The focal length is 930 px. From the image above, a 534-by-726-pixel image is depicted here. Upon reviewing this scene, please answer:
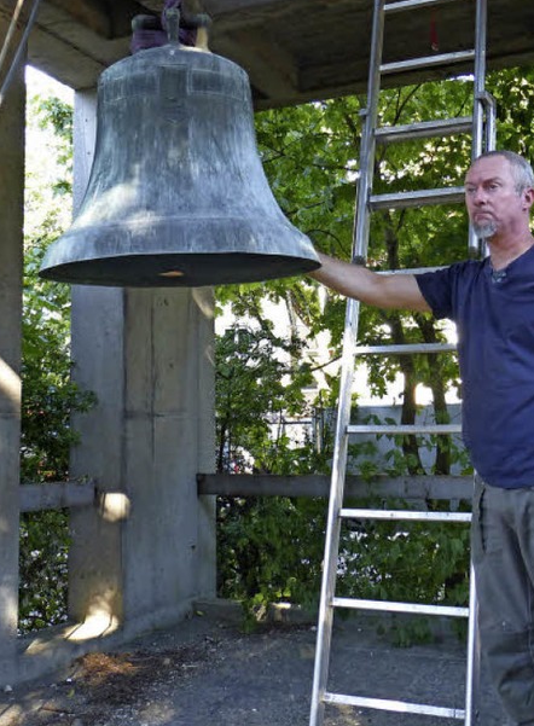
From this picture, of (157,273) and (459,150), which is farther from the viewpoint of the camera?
(459,150)

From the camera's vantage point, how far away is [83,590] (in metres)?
5.63

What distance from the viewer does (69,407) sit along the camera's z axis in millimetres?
5512

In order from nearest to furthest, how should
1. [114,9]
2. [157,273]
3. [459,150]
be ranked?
[157,273]
[114,9]
[459,150]

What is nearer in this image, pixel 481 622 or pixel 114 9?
pixel 481 622

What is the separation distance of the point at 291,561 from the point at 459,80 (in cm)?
381

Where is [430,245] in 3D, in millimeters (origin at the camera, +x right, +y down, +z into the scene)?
(1070, -767, 6077)

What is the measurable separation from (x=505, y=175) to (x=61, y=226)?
569 inches

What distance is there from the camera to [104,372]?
5.77 meters

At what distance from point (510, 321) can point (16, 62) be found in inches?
68.2

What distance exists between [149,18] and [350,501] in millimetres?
3701

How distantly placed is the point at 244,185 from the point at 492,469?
1.27m

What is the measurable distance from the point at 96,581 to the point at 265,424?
1.97 metres

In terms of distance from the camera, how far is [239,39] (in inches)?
221

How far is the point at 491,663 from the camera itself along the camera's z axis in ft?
10.2

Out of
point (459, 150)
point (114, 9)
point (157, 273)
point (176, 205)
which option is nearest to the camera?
point (176, 205)

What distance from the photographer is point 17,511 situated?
4702 millimetres

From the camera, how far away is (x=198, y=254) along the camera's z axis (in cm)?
239

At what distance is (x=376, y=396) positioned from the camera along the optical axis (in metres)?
7.08

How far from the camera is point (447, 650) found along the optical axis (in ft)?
17.4

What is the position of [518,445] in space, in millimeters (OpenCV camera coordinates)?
(788, 255, 2955)

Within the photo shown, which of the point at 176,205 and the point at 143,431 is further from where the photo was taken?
the point at 143,431

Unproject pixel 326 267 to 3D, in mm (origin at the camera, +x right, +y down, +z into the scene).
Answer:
(218, -349, 3393)
